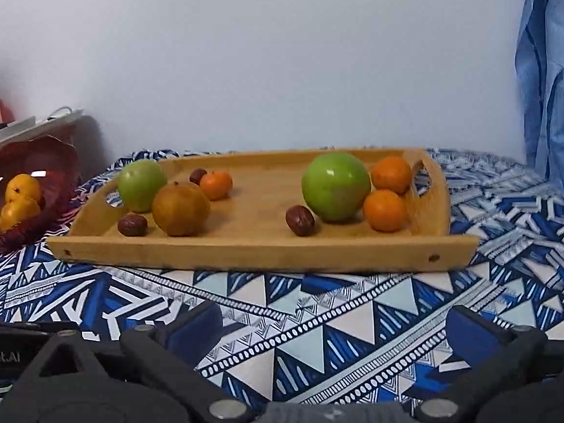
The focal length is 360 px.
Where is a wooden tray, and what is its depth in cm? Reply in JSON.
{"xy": [343, 246], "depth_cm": 24.5}
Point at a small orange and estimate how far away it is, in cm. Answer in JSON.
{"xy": [384, 207], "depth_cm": 28.4}
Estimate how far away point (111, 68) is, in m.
0.635
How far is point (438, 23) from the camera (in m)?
0.577
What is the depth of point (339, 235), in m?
0.295
